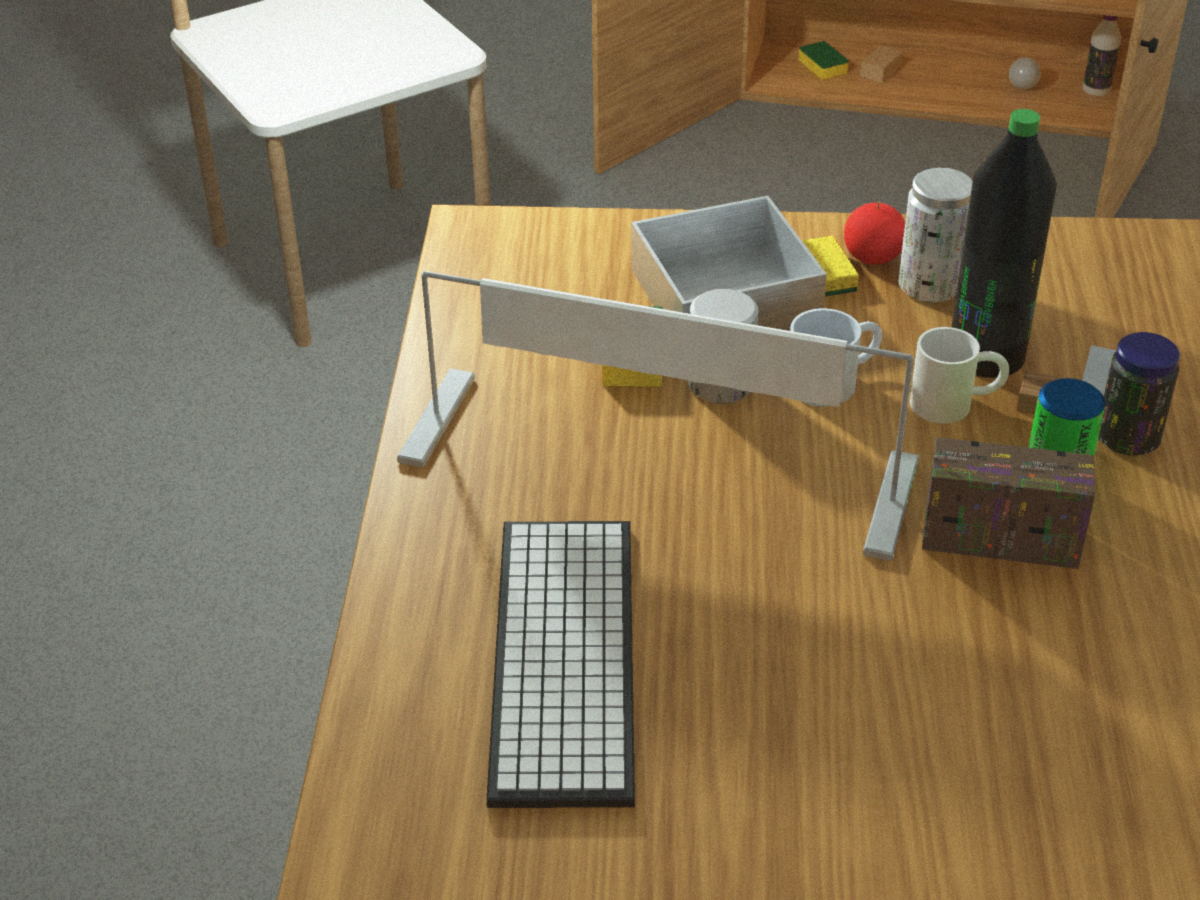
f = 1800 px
<question>How long would a straight line from the keyboard near (563, 668) to the mug near (949, 374) be in m?</question>
<answer>0.56 meters</answer>
<question>How long would a straight line from the box near (1008, 502) to the point at (543, 86) be in m?</question>
<answer>2.40 meters</answer>
<question>How long would a straight line from the bin near (728, 260) to the point at (550, 605) be in m?</question>
<answer>0.64 meters</answer>
